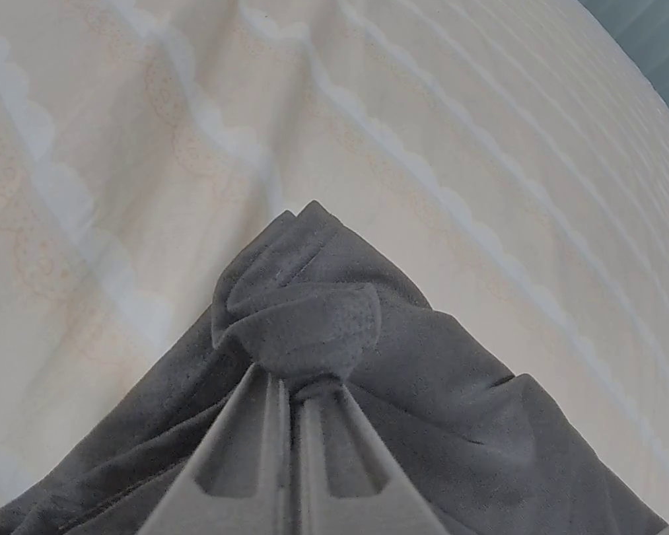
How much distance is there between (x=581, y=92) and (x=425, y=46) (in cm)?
29.3

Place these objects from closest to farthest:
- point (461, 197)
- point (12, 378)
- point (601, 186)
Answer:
point (12, 378) → point (461, 197) → point (601, 186)

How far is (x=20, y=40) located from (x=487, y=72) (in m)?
0.342

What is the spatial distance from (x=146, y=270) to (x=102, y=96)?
72 mm

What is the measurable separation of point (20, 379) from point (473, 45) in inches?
15.13

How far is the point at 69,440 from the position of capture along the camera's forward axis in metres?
0.091

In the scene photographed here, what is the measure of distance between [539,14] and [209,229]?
2.024 feet

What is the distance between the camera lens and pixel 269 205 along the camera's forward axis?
0.466ft

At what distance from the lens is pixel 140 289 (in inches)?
4.44

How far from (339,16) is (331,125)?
0.336 feet

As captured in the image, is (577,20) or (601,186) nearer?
(601,186)

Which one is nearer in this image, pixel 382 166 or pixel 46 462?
pixel 46 462

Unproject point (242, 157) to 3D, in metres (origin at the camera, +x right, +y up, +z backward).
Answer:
(-0.040, 0.047, -0.141)

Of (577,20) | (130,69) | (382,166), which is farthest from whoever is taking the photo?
(577,20)

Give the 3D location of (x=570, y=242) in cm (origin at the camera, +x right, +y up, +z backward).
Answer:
(18.0, 1.1, -23.8)

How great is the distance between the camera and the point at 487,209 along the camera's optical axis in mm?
204

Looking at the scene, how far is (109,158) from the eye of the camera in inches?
4.15

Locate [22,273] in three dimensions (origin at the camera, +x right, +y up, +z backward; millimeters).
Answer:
(-103, -8, -89)

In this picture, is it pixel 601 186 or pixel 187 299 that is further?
pixel 601 186

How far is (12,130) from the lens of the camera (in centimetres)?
9.8

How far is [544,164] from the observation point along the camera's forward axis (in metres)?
0.254

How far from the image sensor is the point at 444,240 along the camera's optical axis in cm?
18.2

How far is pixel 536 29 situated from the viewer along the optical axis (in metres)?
0.380
